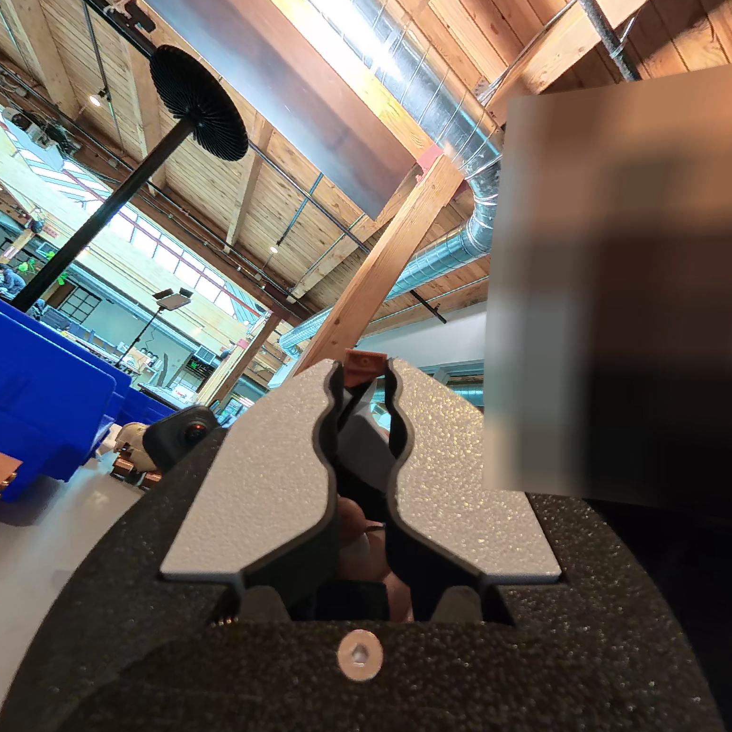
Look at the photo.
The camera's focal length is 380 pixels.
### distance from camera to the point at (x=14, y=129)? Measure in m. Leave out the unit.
4.76

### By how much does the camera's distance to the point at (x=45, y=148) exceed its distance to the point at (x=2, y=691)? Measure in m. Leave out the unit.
4.74

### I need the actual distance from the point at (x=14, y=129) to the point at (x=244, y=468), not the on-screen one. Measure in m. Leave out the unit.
6.81

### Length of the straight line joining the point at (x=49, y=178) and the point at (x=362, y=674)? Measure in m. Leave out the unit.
6.95

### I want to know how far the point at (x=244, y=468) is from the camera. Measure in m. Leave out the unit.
0.08

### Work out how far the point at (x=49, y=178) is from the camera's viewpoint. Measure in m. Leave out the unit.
5.14

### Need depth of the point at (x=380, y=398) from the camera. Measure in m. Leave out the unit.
3.90

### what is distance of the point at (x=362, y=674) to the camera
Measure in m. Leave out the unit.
0.05

